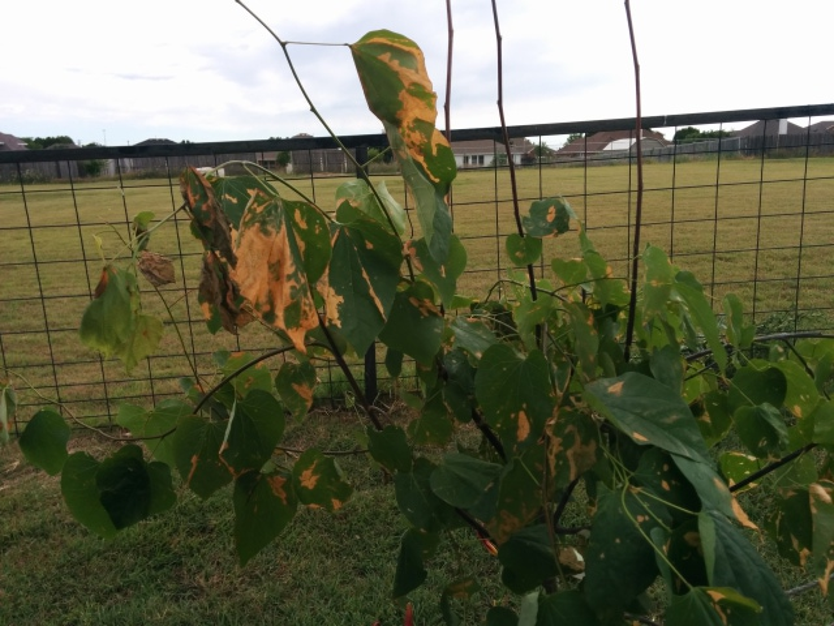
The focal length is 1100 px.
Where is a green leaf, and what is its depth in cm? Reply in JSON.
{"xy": [361, 277], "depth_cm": 70.9}
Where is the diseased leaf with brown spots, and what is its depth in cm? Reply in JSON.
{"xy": [411, 127], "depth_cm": 70.9}
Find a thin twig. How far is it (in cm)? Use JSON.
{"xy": [772, 467], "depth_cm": 89.9}
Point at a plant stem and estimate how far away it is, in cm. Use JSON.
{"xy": [349, 376], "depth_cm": 86.8}
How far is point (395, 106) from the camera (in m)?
0.709
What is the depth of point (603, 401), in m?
0.729
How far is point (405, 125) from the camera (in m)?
0.709
